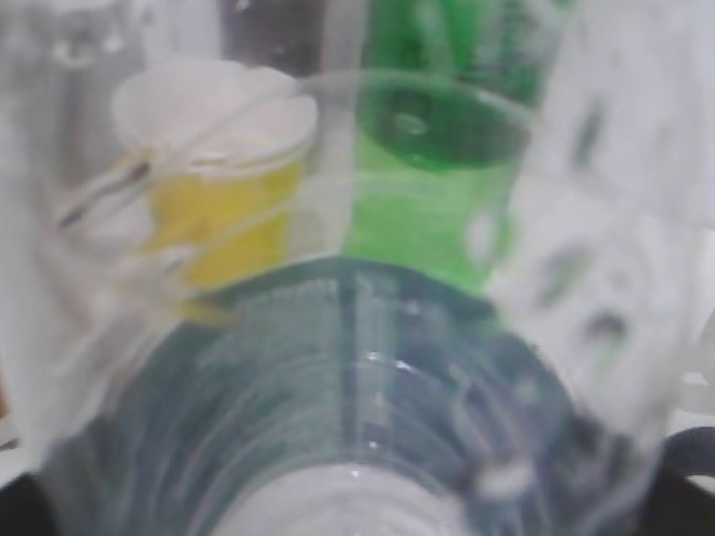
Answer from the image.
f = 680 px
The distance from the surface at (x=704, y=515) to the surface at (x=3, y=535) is 2.8 inches.
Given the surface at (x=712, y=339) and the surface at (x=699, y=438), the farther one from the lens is the surface at (x=712, y=339).
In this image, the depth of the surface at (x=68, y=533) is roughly 2.7 inches.
